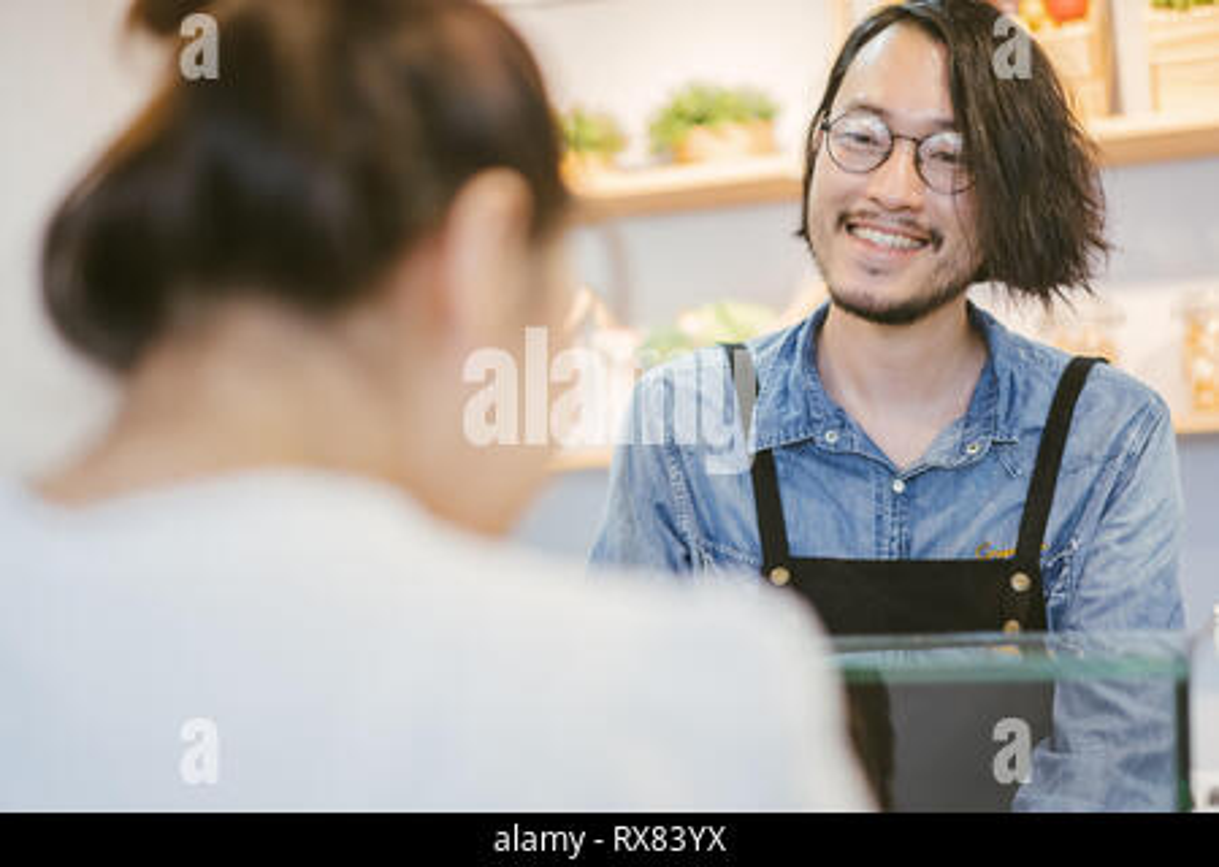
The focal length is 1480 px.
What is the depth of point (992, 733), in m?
0.73
